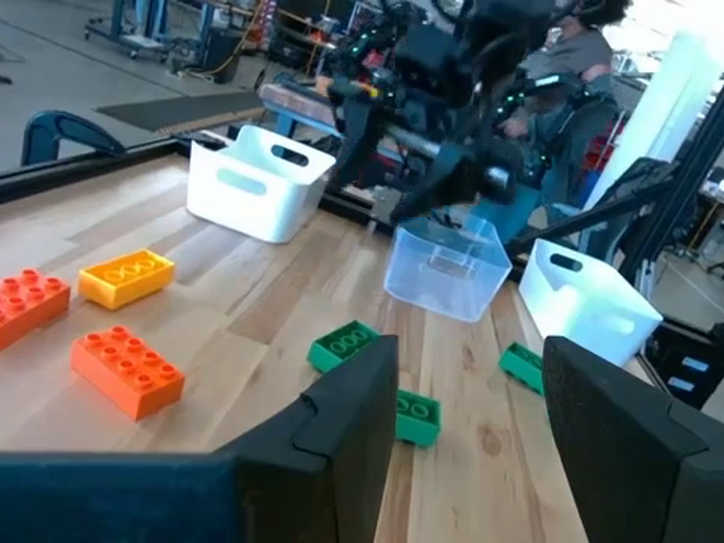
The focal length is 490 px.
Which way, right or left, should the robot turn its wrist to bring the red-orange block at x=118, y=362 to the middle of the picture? left
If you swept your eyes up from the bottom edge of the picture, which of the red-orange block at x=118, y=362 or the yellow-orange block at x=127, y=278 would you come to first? the red-orange block
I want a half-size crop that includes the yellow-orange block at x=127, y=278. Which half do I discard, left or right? right
